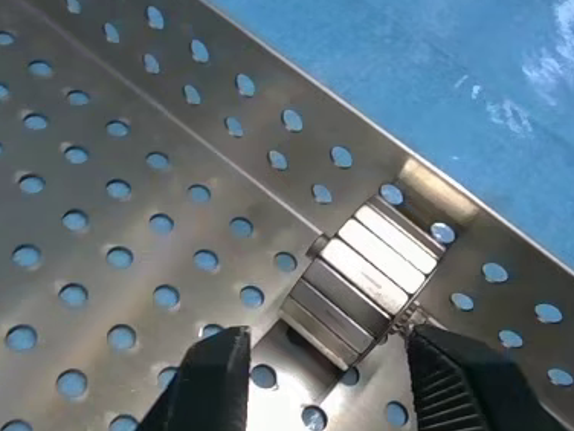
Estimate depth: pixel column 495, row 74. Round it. 24cm
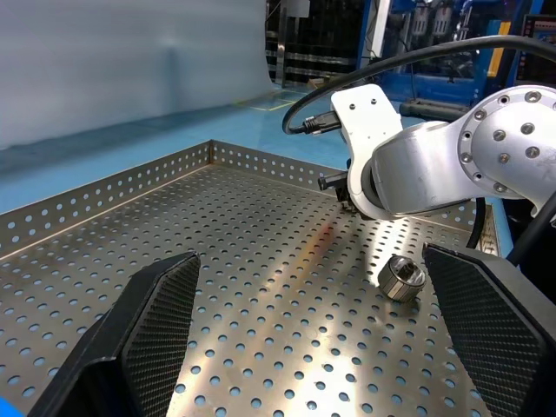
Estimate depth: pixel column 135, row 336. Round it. 6cm
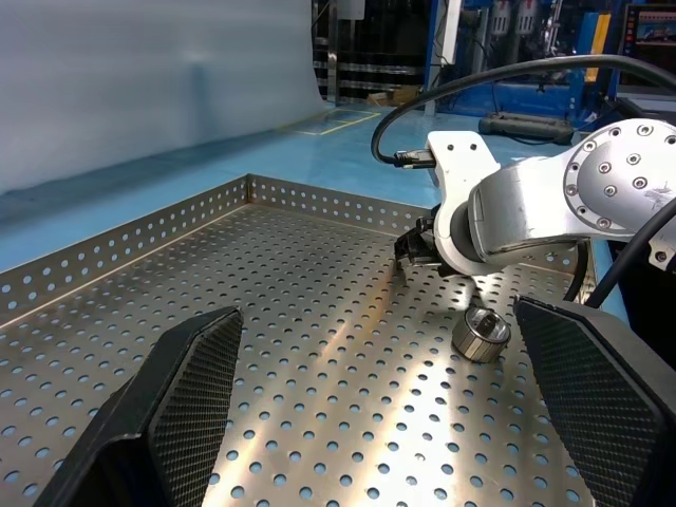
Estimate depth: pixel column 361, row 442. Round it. 22cm
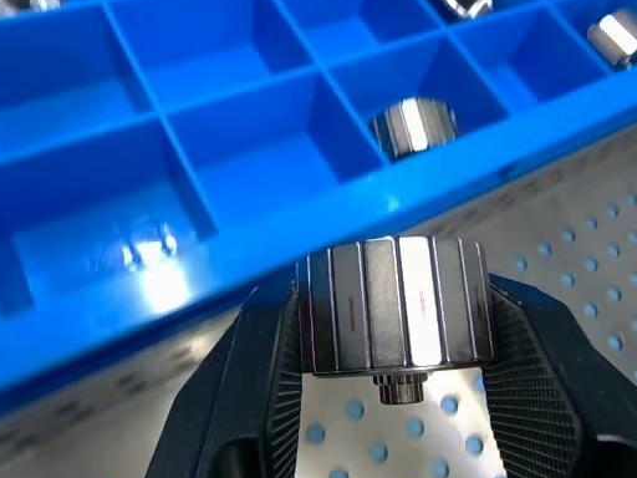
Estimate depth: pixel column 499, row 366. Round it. 9cm
